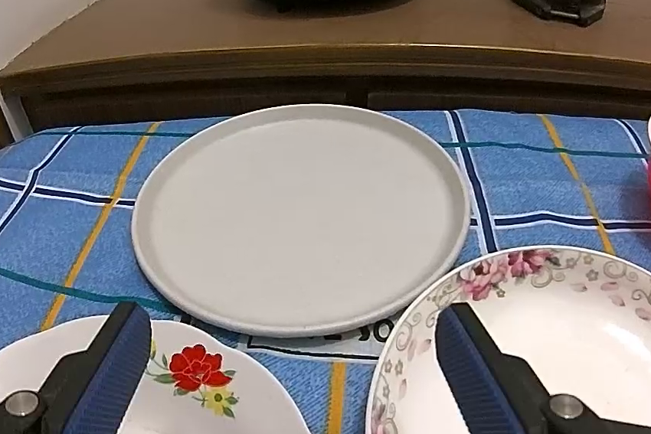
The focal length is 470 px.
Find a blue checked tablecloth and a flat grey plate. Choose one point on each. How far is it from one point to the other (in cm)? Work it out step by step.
Blue checked tablecloth: at (16, 223), depth ~ 29.2 cm
Flat grey plate: at (302, 216), depth ~ 27.8 cm
Gap across the image ~ 20.0 cm
Depth gap = 29.2 - 27.8 = 1.4 cm
Total distance = sqrt(gap across the image**2 + depth gap**2) = sqrt(20.0**2 + 1.4**2) = 20.0 cm
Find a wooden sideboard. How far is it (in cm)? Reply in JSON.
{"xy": [440, 47], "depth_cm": 35.8}
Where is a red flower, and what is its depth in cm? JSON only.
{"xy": [197, 369], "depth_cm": 18.0}
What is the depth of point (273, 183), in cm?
30.6
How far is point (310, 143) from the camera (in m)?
0.34
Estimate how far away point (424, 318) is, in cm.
18.9
